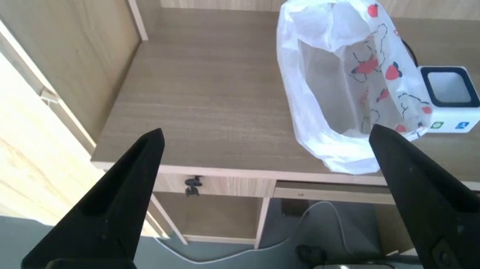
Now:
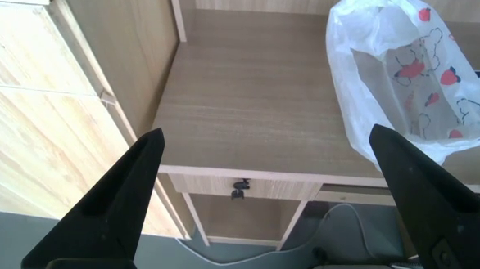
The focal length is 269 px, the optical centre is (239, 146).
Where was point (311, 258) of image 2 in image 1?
[288, 256]
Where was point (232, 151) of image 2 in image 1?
[181, 148]
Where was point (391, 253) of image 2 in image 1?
[369, 250]
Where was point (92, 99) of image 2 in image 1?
[33, 97]
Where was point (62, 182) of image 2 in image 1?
[28, 182]
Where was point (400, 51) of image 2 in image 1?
[358, 48]
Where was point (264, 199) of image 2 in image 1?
[242, 198]
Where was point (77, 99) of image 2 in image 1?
[17, 97]
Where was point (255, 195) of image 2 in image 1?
[214, 192]
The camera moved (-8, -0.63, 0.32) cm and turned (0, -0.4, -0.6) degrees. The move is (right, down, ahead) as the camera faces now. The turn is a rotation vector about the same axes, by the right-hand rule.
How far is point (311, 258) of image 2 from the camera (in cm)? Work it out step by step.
In image 1: (288, 256)
Lens distortion: small
Without the rotation = (288, 256) rotated by (0, 0.4, 0.6) degrees = (289, 257)
Disparity in x = 289 - 311 = -22 px
Pixels from centre = 289 - 239 = 50 px
Depth = (focal length * move right - pixels from centre * move ahead) / disparity = (269 * (-8) - 50 * 0.32) / (-22) = (-2152 - 16) / (-22) = -2168 / (-22) = 98.5 cm
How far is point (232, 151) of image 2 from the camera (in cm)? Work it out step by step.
In image 1: (181, 148)
Lens distortion: small
Without the rotation = (181, 148) rotated by (0, 0.4, 0.6) degrees = (183, 147)
Disparity in x = 183 - 232 = -49 px
Pixels from centre = 183 - 239 = -56 px
Depth = (focal length * move right - pixels from centre * move ahead) / disparity = (269 * (-8) - (-56) * 0.32) / (-49) = (-2152 - (-17.92)) / (-49) = -2134.08 / (-49) = 43.6 cm
